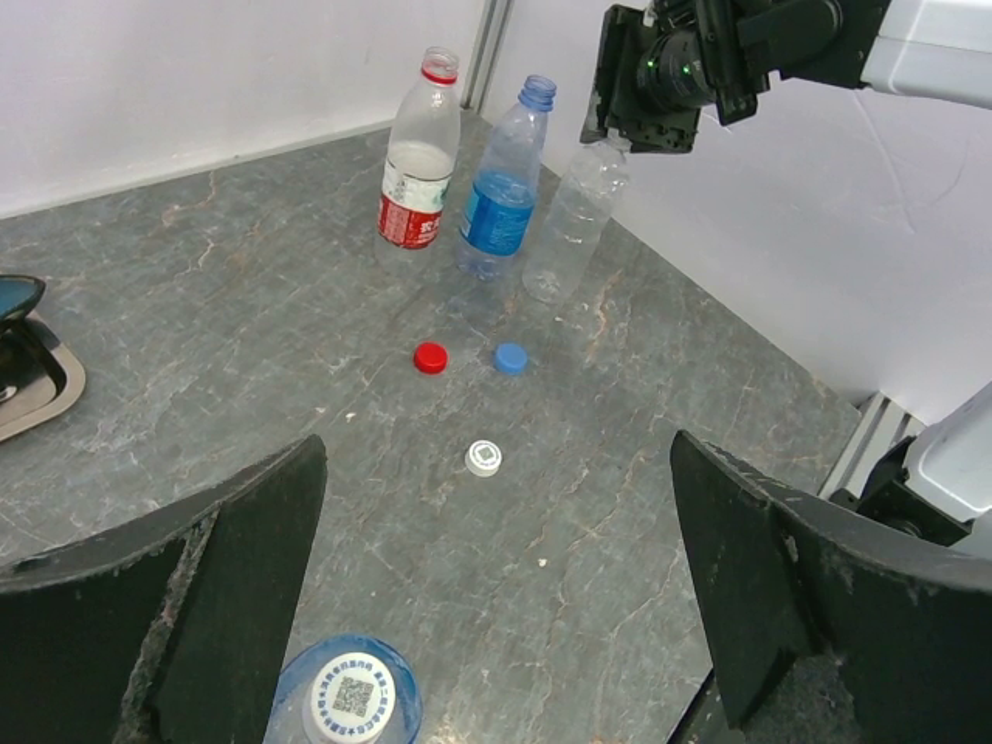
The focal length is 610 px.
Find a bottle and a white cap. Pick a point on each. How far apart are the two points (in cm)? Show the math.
Bottle: pixel (504, 189), depth ≈ 59.6 cm
White cap: pixel (352, 693), depth ≈ 20.8 cm
Gap in the image plane ≈ 29.6 cm
Depth gap = 59.6 - 20.8 = 38.8 cm
Total distance = √(gap in the image plane² + depth gap²) = √(29.6² + 38.8²) = 48.8 cm
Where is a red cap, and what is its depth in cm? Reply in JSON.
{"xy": [428, 357], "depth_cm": 57.9}
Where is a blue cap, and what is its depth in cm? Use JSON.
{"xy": [507, 357], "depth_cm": 61.1}
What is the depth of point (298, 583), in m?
0.13
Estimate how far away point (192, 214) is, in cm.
62.0
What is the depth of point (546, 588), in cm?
47.8
